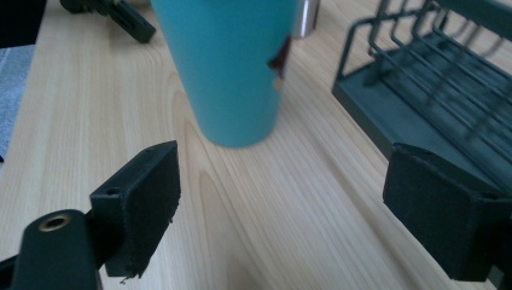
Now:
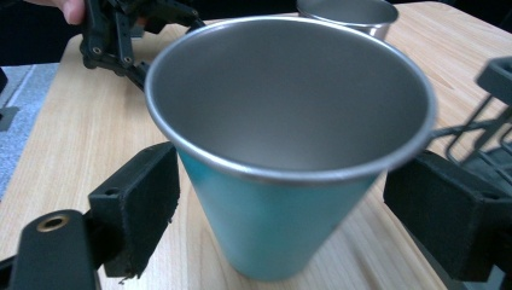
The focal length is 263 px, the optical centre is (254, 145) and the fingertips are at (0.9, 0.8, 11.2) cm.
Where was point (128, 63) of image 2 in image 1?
[109, 1]
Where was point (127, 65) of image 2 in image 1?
[108, 3]
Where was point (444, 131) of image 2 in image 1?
[362, 19]
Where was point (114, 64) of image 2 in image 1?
[96, 1]
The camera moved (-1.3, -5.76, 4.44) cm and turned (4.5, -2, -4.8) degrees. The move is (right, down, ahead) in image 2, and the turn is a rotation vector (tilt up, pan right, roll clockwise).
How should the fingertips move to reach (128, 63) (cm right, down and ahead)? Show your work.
Match in image 1: (109, 1)
Lens distortion: small
Without the rotation = (109, 1) rotated by (-4.5, 2, 4.8) degrees = (137, 19)
Parallax in y = 19 − 63 = -44 px
Pixels from centre = 19 − 145 = -126 px
Depth = (focal length × move down − pixels from centre × move ahead) / parallax = (263 × (-5.76) − (-126) × 4.44) / (-44) = (-1514.88 − (-559.44)) / (-44) = -955.44 / (-44) = 21.7 cm
Right of the camera ≈ -10.5 cm
Down from the camera ≈ -6.8 cm
Offset = (right, down, depth) − fingertips = (-10.5, -6.8, 21.7) − (0.9, 0.8, 11.2) = (-11.4, -7.6, 10.5) cm
Would closing now pinch that exact spot? no
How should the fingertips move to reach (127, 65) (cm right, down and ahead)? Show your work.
Match in image 1: (108, 3)
Lens distortion: small
Without the rotation = (108, 3) rotated by (-4.5, 2, 4.8) degrees = (136, 20)
Parallax in y = 20 − 65 = -45 px
Pixels from centre = 20 − 145 = -125 px
Depth = (focal length × move down − pixels from centre × move ahead) / parallax = (263 × (-5.76) − (-125) × 4.44) / (-45) = (-1514.88 − (-555)) / (-45) = -959.88 / (-45) = 21.3 cm
Right of the camera ≈ -10.4 cm
Down from the camera ≈ -6.5 cm
Offset = (right, down, depth) − fingertips = (-10.4, -6.5, 21.3) − (0.9, 0.8, 11.2) = (-11.3, -7.3, 10.1) cm
Would closing now pinch that exact spot? no
